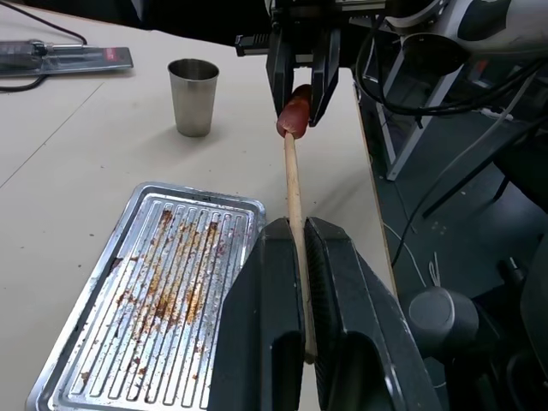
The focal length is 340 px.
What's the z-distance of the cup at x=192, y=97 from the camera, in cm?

40.9 centimeters

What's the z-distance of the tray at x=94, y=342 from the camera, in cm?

24.7 centimeters

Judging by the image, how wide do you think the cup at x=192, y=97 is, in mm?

52 millimeters

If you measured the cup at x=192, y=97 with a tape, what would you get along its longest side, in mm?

97 millimeters

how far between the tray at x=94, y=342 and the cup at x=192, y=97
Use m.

0.288 meters

